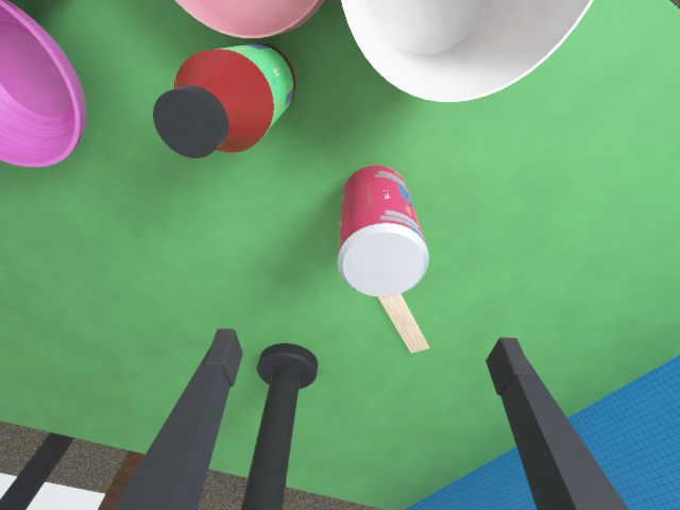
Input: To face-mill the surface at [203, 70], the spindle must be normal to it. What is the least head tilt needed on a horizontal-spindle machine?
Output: 24°
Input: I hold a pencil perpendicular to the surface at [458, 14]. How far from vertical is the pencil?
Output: 0°
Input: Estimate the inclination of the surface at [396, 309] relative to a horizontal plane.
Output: 0°
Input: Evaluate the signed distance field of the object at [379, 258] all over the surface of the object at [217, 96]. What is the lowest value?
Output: 8.3 cm
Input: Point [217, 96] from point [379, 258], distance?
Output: 13.8 cm
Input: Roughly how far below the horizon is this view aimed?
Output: 55°
